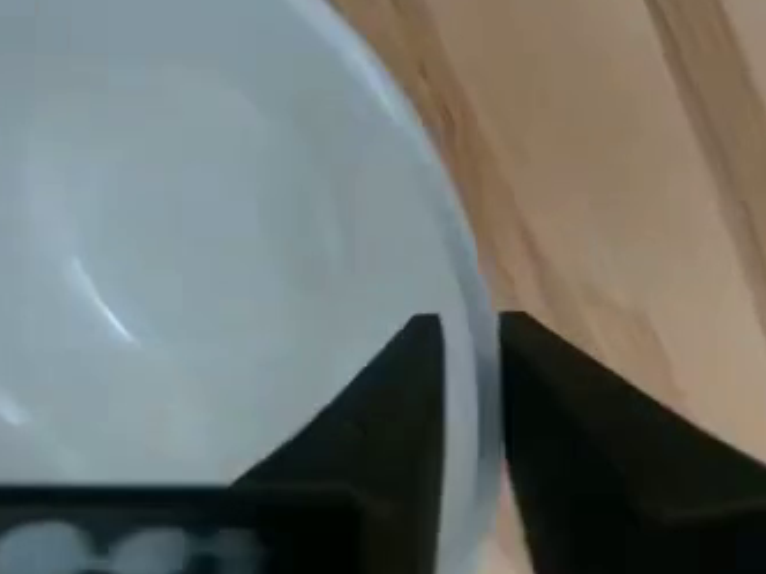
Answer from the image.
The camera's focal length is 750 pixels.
Which way is the bowl at (x=68, y=220) from the gripper, left or right?
1) left
2) right
1
Estimate how much forward motion is left before the fingertips draw level with the bowl at (x=68, y=220).
1) 0.06 m
2) 0.12 m
3) 0.03 m
1
